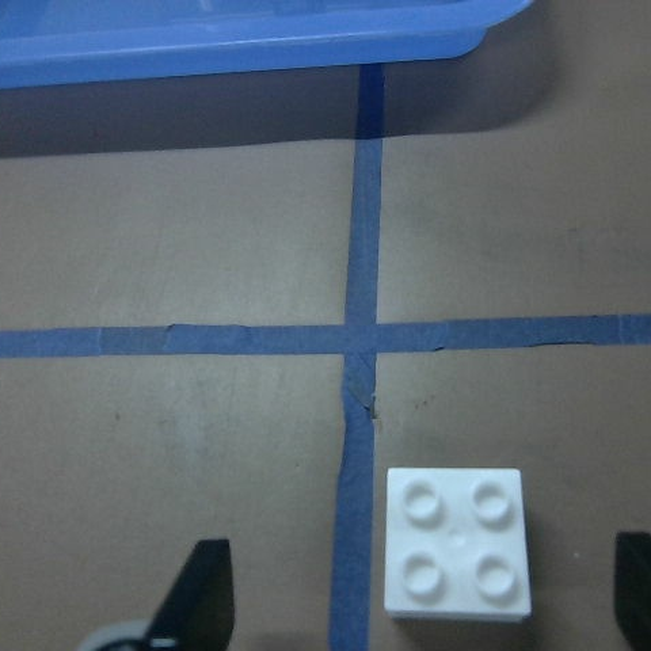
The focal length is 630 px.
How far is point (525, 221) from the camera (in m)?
0.207
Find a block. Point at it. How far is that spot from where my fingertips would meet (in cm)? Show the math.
Where the fingertips would meet: pixel (419, 552), depth ≈ 16.0 cm
Block: pixel (456, 545), depth ≈ 14.3 cm
Ahead = object depth - fingertip depth = 14.3 - 16.0 = -1.7 cm
Right of the fingertips ≈ 0.7 cm
Down from the fingertips ≈ -0.8 cm
Total distance = √(ahead² + right² + down²) = √((-1.7)² + 0.7² + (-0.8)²) = 2.0 cm
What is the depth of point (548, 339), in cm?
18.6
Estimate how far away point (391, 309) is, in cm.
19.7
